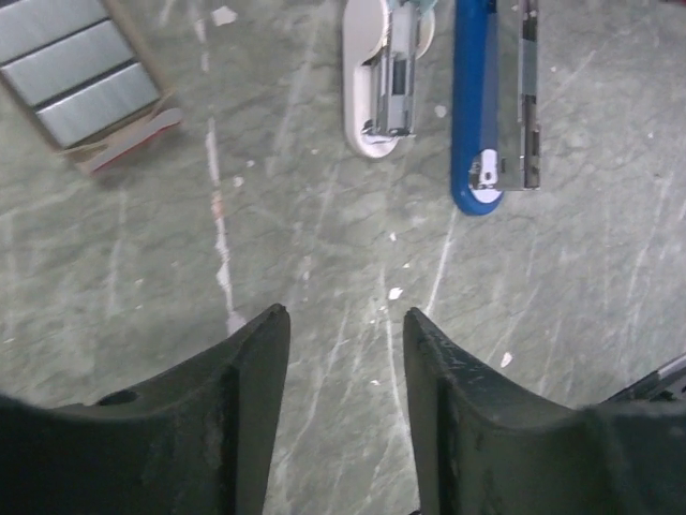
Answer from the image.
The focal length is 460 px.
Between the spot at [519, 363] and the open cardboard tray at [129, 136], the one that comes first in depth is the open cardboard tray at [129, 136].
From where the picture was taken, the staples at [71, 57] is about 14.5 cm away.
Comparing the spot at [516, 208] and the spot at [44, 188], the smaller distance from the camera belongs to the spot at [44, 188].
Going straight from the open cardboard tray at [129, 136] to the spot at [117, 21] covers 3.7 cm.
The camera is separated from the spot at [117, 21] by 15.4 cm.
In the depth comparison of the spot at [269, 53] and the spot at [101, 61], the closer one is the spot at [101, 61].
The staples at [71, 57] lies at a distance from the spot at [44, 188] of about 4.2 cm.
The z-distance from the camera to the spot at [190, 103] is 17.0 cm.
